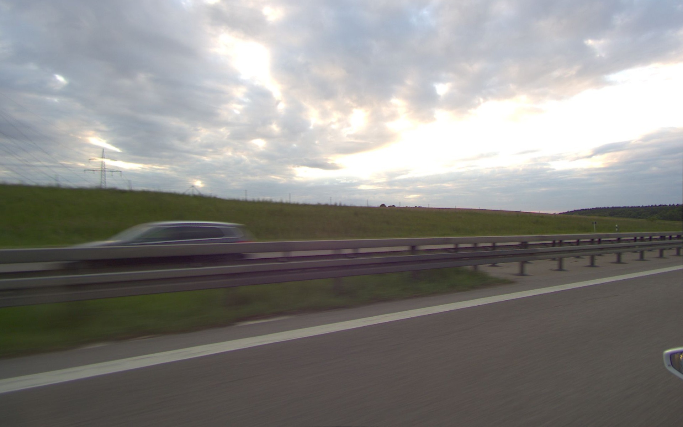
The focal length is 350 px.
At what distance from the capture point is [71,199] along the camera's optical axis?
23755 mm

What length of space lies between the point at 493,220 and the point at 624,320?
4378cm

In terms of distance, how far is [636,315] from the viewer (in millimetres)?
5661

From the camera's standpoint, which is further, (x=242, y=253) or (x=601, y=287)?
(x=601, y=287)

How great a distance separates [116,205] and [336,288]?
23.8 metres

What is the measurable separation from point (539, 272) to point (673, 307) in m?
4.46

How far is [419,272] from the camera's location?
797 centimetres

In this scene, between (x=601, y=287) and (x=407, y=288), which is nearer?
(x=407, y=288)

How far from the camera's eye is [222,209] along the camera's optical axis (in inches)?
1104

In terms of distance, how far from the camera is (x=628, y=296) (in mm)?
6989

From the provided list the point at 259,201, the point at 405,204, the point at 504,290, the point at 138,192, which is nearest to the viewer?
the point at 504,290

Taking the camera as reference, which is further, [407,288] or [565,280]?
[565,280]

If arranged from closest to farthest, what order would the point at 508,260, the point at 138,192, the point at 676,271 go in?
the point at 508,260 → the point at 676,271 → the point at 138,192

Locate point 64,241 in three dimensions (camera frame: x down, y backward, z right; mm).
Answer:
(1237, -18013, -14383)

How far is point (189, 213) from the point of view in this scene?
2574cm

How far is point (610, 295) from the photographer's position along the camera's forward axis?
7061mm

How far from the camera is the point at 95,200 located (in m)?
24.8

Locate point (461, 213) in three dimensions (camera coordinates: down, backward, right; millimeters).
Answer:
(-318, -48234, 16170)

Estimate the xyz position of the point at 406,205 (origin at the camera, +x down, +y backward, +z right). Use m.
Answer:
(-1.24, -44.88, 7.92)

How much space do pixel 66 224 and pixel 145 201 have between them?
645 centimetres

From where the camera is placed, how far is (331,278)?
623cm

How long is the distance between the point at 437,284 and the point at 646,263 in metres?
10.4

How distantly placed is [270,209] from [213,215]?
5.10 meters
